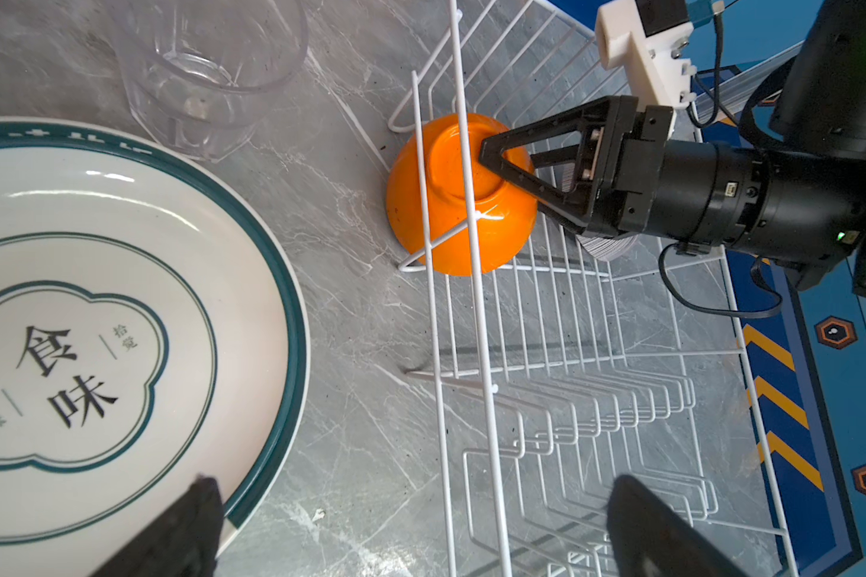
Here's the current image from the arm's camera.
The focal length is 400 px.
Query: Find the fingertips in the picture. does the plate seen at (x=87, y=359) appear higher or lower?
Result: Higher
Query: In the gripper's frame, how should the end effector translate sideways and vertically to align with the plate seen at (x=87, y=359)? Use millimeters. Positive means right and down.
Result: (-144, +23)
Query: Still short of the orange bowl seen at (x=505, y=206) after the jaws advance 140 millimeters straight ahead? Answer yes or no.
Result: Yes
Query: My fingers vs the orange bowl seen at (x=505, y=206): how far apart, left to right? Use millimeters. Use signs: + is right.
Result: +60
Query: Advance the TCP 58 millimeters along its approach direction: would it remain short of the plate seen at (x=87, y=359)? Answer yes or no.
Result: Yes
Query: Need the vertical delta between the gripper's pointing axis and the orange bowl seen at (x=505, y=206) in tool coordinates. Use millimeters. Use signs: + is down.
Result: -7
